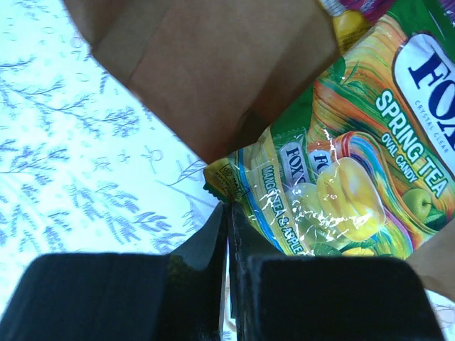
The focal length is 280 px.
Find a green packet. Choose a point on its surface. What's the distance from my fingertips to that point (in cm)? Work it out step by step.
Where the fingertips would meet: pixel (228, 208), depth ≈ 14.9 cm
Green packet: pixel (354, 180), depth ≈ 13.8 cm
Forward = object depth − fingertip depth = 13.8 − 14.9 = -1.1 cm
Right of the fingertips ≈ 6.3 cm
Down from the fingertips ≈ -1.5 cm
Total distance = √(forward² + right² + down²) = √((-1.1)² + 6.3² + (-1.5)²) = 6.6 cm
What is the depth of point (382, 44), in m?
0.137
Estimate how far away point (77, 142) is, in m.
0.209
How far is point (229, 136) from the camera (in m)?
0.202
